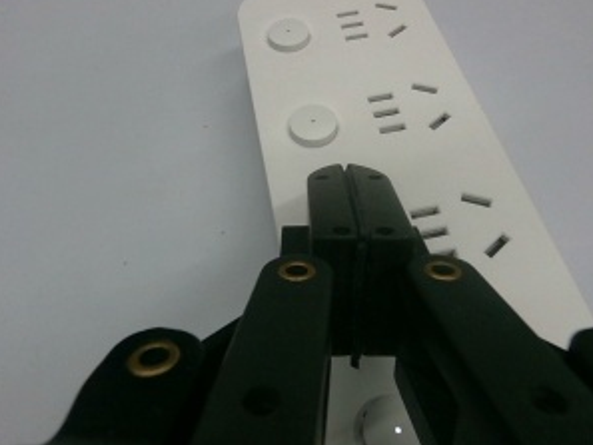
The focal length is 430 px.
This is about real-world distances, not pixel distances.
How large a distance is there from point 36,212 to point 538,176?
0.598 feet

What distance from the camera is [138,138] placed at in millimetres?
173

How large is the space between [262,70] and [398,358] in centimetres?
10.2

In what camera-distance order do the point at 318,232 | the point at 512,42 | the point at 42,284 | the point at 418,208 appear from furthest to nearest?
the point at 512,42
the point at 42,284
the point at 418,208
the point at 318,232

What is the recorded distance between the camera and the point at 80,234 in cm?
15.4

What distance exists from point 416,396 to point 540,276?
4.9 cm

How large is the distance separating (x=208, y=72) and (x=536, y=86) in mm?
137

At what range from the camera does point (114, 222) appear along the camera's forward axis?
0.510 ft

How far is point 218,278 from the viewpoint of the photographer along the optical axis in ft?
0.465

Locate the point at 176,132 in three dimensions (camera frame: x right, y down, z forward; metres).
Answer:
(-0.047, -0.035, 0.173)

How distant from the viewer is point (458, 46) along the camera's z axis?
188 mm

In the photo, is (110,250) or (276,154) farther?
(110,250)

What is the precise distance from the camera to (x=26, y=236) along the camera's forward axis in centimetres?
15.5

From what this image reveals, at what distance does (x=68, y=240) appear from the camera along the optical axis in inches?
6.04

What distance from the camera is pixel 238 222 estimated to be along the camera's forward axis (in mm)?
151

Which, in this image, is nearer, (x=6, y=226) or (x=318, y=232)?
(x=318, y=232)

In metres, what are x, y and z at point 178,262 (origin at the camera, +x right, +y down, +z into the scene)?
(-0.039, 0.013, 0.146)

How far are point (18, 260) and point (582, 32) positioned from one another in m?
0.246

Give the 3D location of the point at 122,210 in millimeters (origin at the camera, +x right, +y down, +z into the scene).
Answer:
(-62, -4, 157)

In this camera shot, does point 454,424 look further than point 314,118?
No

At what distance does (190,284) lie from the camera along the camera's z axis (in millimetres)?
142

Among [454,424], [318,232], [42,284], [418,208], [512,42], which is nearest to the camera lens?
[454,424]
